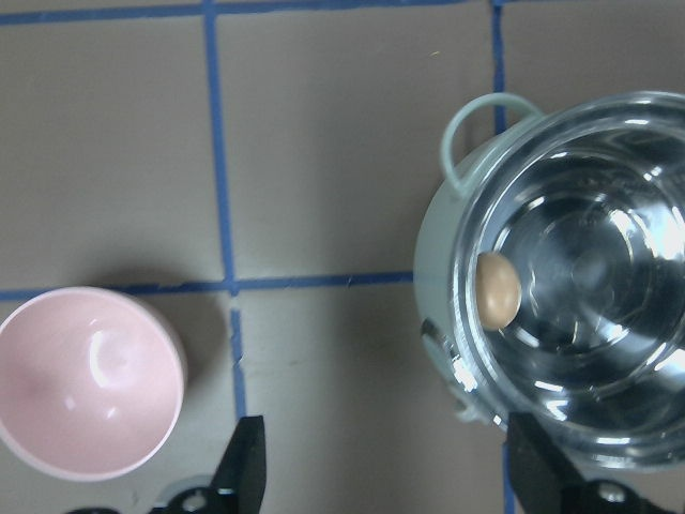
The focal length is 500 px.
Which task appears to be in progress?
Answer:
Moving an egg-shaped object between containers
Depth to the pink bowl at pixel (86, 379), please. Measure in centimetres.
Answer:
43.7
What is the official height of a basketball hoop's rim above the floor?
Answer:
The rim of a regulation basketball hoop is 10 feet, or about 3.05 metres, above the floor.
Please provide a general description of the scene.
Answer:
A pink bowl and a pale container with a shiny metallic interior rest on a grey tiled surface with blue lines. A brownish, egg-shaped object lies inside the metallic container. Two dark gripper fingers are visible at the bottom edge.
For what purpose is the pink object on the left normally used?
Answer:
Holding or serving food
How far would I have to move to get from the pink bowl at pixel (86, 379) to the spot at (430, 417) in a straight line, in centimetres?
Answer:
31.4
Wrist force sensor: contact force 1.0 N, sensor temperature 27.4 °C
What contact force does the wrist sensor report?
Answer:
The wrist sensor reports a contact force of 1.0 N.
